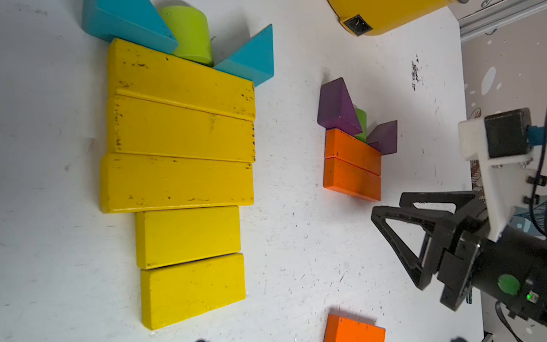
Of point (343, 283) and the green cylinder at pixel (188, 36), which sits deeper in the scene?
Point (343, 283).
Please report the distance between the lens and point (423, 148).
About 467 millimeters.
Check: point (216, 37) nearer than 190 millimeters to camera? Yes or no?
No.
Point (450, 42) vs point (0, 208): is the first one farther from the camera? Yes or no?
Yes.
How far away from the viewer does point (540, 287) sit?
About 178 millimeters.
